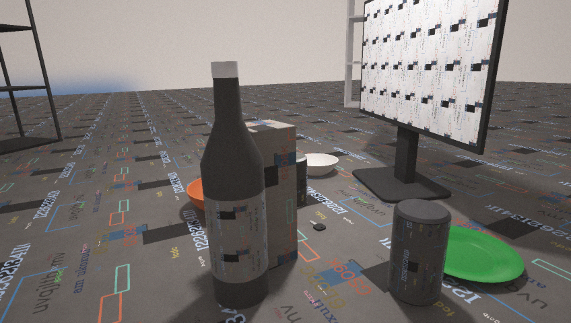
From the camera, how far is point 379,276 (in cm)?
45.5

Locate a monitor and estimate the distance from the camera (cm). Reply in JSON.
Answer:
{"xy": [428, 82], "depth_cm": 63.3}

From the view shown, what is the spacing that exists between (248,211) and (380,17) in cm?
68.5

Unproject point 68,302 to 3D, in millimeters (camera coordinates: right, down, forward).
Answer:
(-289, 188, 420)

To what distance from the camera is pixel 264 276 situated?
41.0 centimetres

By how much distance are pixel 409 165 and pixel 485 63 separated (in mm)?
316

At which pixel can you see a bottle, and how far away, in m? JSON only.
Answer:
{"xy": [234, 199], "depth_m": 0.356}

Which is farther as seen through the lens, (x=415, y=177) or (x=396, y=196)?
(x=415, y=177)

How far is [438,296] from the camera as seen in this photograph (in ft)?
1.302

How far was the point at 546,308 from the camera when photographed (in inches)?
15.33

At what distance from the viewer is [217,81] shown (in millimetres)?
342

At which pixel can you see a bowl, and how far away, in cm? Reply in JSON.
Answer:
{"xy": [320, 161], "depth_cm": 93.6}

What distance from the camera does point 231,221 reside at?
363mm

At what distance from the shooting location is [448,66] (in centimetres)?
57.1

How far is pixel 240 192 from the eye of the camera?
0.355m

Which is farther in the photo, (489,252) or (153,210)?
(153,210)

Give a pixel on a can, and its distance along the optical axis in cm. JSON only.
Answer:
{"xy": [418, 251], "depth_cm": 37.2}

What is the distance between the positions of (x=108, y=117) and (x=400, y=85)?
6.308 feet

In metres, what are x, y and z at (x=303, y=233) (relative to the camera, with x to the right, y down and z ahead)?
(0.033, 0.132, 0.578)

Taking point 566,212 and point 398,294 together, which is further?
point 566,212

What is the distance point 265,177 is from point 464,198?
0.516 m
